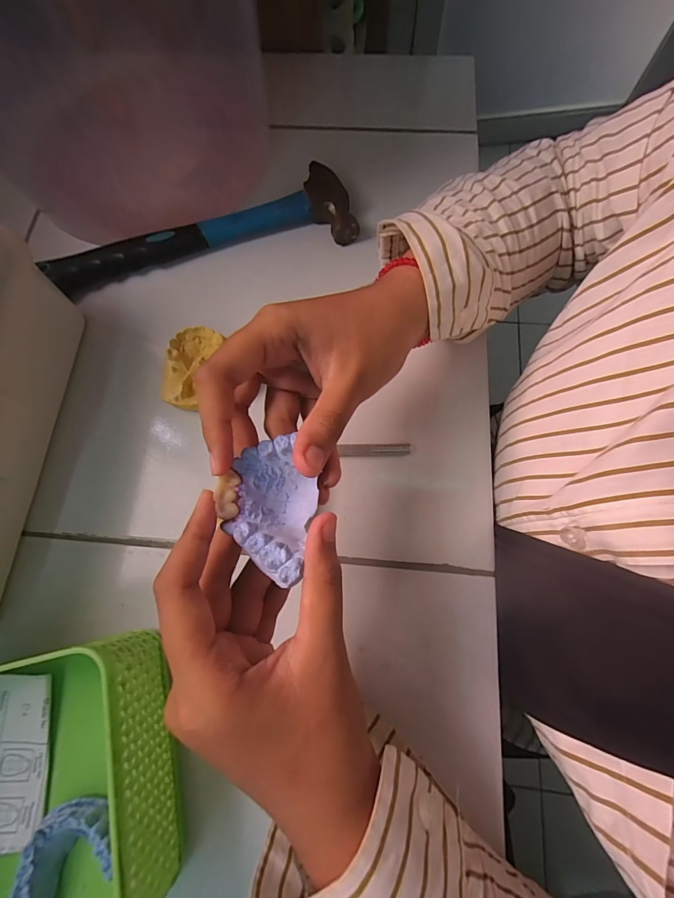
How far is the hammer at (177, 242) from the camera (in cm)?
32.0
